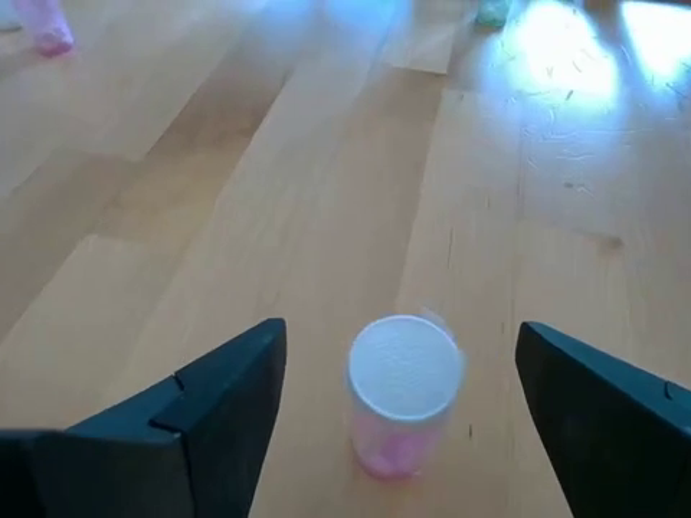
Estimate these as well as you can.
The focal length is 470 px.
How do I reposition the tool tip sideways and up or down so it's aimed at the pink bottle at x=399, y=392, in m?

0.002 left / 0.006 down

